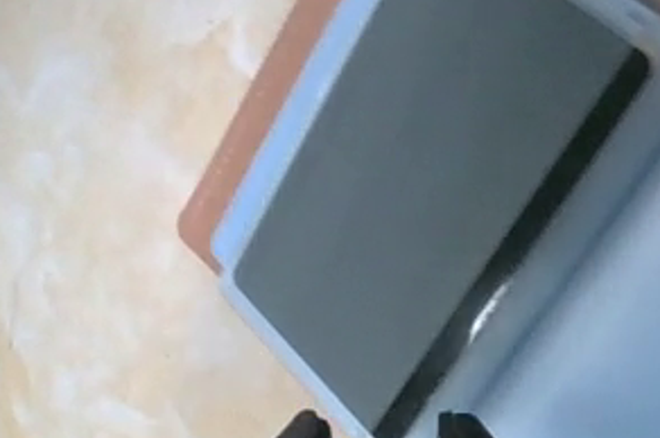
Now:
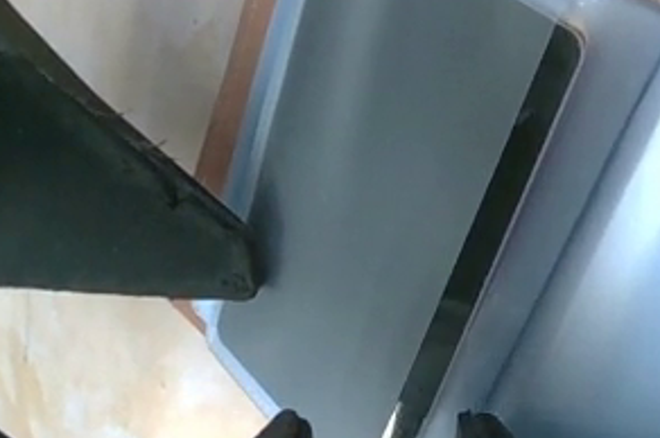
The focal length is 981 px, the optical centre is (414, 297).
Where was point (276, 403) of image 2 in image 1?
[295, 350]
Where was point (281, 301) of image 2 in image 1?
[309, 270]
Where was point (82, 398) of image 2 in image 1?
[75, 377]
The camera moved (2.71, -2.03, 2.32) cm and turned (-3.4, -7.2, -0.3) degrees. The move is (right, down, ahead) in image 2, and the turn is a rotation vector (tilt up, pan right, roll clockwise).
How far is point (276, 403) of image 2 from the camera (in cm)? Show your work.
Same point in image 1: (295, 350)
Lens distortion: small
Corrected for the turn = (295, 350) rotated by (3.4, 7.2, 0.3) degrees = (419, 291)
Shift in x = 419 - 276 = 143 px
Pixels from centre = 419 - 414 = 5 px
Depth = (focal length × move right - pixels from centre × move ahead) / shift = (981 × 2.71 - 5 × 2.32) / 143 = (2658.51 - 11.6) / 143 = 2646.91 / 143 = 18.5 cm
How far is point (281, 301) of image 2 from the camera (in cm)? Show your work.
Same point in image 1: (309, 270)
Lens distortion: small
Corrected for the turn = (309, 270) rotated by (3.4, 7.2, 0.3) degrees = (433, 212)
Shift in x = 433 - 281 = 152 px
Pixels from centre = 433 - 414 = 19 px
Depth = (focal length × move right - pixels from centre × move ahead) / shift = (981 × 2.71 - 19 × 2.32) / 152 = (2658.51 - 44.08) / 152 = 2614.43 / 152 = 17.2 cm
